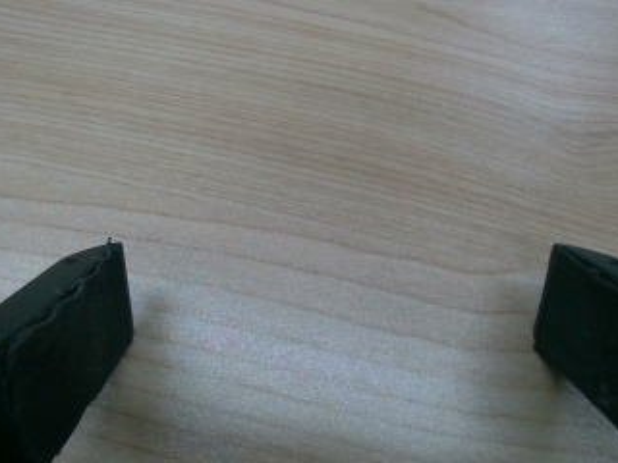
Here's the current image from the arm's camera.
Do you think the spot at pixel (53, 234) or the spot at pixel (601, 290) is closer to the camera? the spot at pixel (601, 290)
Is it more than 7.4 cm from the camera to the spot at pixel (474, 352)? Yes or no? yes
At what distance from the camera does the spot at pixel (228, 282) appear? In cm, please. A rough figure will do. about 10 cm
